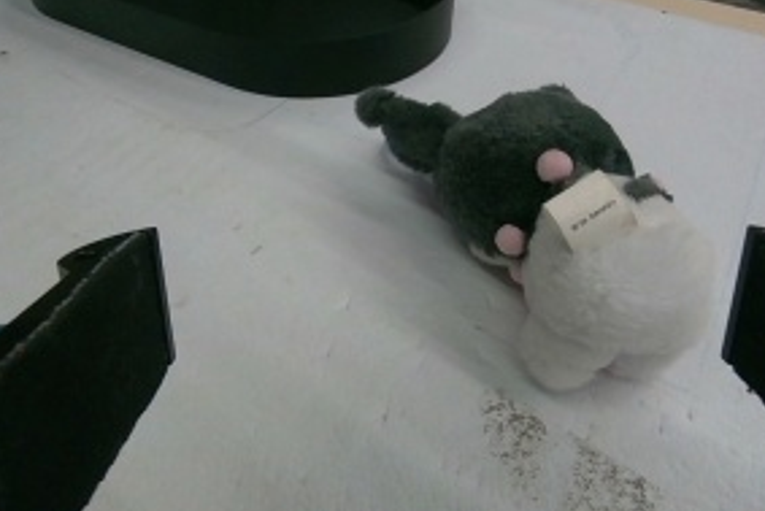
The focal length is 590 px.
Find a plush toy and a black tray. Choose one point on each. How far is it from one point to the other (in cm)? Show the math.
Plush toy: pixel (617, 287), depth ≈ 14.1 cm
Black tray: pixel (290, 4), depth ≈ 36.1 cm
Gap across the image ≈ 18.9 cm
Depth gap = 36.1 - 14.1 = 22.0 cm
Total distance = sqrt(gap across the image^2 + depth gap^2) = sqrt(18.9^2 + 22.0^2) = 29.0 cm
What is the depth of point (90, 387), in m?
0.072
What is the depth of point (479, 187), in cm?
18.0
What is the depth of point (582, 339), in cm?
14.9
